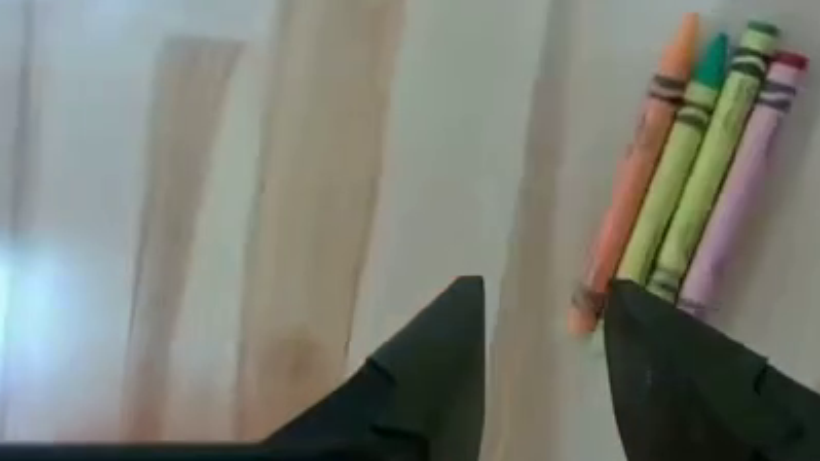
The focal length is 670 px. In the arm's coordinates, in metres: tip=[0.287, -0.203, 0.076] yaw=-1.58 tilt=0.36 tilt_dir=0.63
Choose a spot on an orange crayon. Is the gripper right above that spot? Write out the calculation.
Orange crayon: pixel (679, 54)
Where the gripper would land: (587, 241)
Gap right in the picture ~ 0.025 m
Gap up in the picture ~ 0.051 m
Picture right, in the arm's axes = (cos(yaw), sin(yaw)) = (cos(-1.58), sin(-1.58)) = (-0.009, -1.000)
Picture up, in the arm's axes = (-sin(yaw), cos(yaw)) = (1.000, -0.009)
Move = gap right * picture right + gap up * picture up = 0.025 * (-0.009, -1.000) + 0.051 * (1.000, -0.009) = (0.051, -0.025) m
Target = tip + move = (0.287, -0.203) + (0.051, -0.025) = (0.338, -0.228) m
Distance to move = sqrt(0.051**2 + (-0.025)**2) = 0.057 m
Lined up (within 0.02 m)? 0.057 >= 0.02, so no
